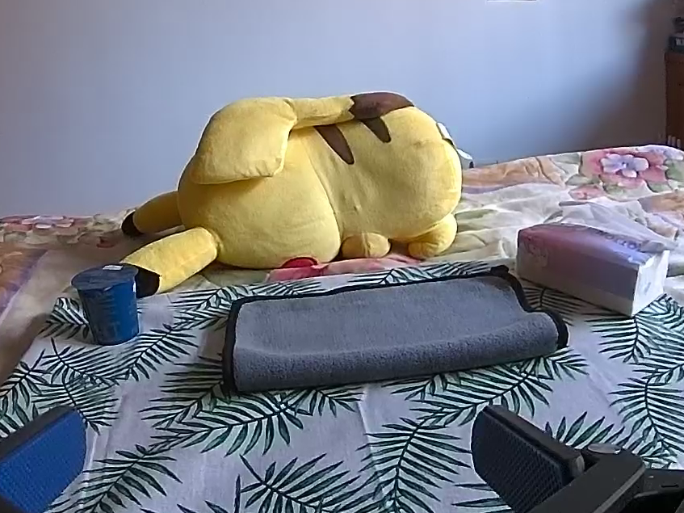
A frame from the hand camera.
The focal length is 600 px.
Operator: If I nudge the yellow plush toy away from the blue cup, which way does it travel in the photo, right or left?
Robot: right
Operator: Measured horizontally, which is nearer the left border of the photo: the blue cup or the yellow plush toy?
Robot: the blue cup
